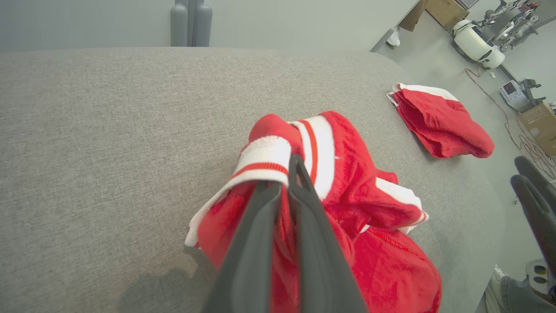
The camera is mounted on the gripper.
Query: When you look at this photo, can you tell me which of the two, the spot at pixel (x=275, y=75) or the spot at pixel (x=153, y=161), is positioned farther away from the camera that took it?
A) the spot at pixel (x=275, y=75)
B) the spot at pixel (x=153, y=161)
Result: A) the spot at pixel (x=275, y=75)
Query: Please compare the spot at pixel (x=444, y=241) and the spot at pixel (x=206, y=286) and say which is nearer to the camera.
A) the spot at pixel (x=444, y=241)
B) the spot at pixel (x=206, y=286)
Result: B) the spot at pixel (x=206, y=286)
Query: How far into the scene is the spot at pixel (x=102, y=203), counting from the camera?
A) 14 cm
B) 26 cm
C) 7 cm
Result: A) 14 cm
Query: Depth reading at the spot at pixel (x=424, y=191)?
A) 17 cm
B) 28 cm
Result: B) 28 cm
Query: From where this photo was taken, how far away is the spot at pixel (x=268, y=84)?
A) 11 cm
B) 7 cm
C) 25 cm
D) 17 cm
Result: C) 25 cm
Query: How far off is the spot at pixel (x=424, y=191) from the spot at pixel (x=153, y=161)?
A) 32 cm
B) 54 cm
Result: A) 32 cm
Query: How far apart, point to point, are the spot at pixel (x=268, y=84) and the spot at pixel (x=206, y=286)?
A) 13 cm
B) 21 cm
Result: B) 21 cm
Query: Please estimate how far the spot at pixel (x=275, y=75) lies from the spot at pixel (x=102, y=203).
A) 22 cm
B) 46 cm
Result: A) 22 cm
